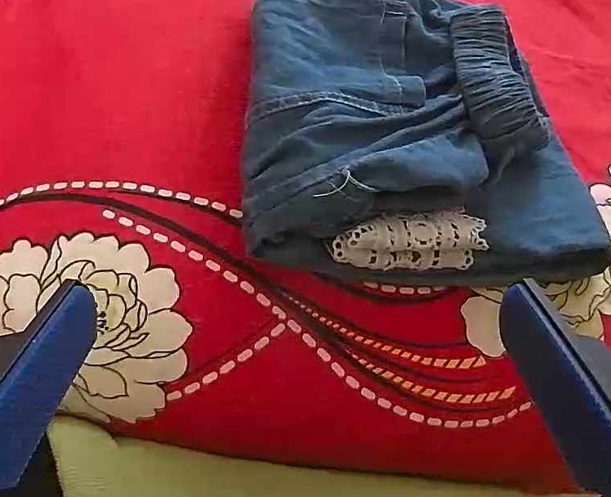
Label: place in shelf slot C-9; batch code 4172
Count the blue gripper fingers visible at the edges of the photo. Two
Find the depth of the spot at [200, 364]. 8.2 in.
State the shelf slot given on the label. C-9
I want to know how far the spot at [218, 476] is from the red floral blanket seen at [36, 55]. 10.3 in.
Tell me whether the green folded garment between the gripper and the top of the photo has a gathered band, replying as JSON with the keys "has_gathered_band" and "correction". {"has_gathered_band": true, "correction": "The folded garment is blue, not green."}
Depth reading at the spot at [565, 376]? 3.5 in.
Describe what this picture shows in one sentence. A folded blue denim-like garment with a piece of white lace trim lies on a red fabric printed with large pale flowers and dashed curving lines, with two blue gripper fingers reaching in from the sides.
